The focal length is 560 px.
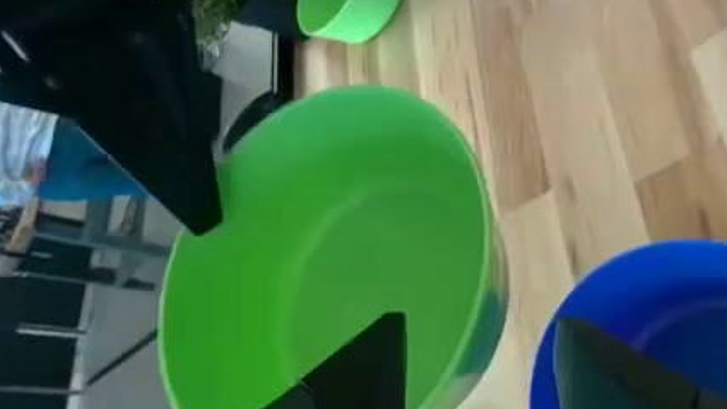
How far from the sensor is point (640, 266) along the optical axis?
0.199m

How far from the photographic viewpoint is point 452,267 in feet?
0.581

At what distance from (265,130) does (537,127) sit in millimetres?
177

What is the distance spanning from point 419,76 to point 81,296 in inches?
149.65

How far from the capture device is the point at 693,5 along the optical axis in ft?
0.820

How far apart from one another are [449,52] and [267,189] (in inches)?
9.58

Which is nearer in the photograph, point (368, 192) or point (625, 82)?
point (368, 192)

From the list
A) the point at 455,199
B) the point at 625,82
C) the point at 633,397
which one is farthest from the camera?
the point at 625,82

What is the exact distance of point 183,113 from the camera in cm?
18.1

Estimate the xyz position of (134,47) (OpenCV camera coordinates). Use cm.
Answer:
(-6.2, -4.3, 16.5)

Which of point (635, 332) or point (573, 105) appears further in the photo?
point (573, 105)

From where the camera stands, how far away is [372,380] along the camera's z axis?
7.4cm

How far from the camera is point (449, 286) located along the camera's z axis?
6.92 inches

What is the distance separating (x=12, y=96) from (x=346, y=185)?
3.98 inches

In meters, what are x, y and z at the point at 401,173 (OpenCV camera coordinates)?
(0.014, -0.011, 0.198)

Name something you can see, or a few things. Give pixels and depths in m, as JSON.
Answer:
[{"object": "lifted green bowl", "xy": [332, 260], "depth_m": 0.212}]

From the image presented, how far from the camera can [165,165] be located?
0.603ft

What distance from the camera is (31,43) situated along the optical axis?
0.476 ft
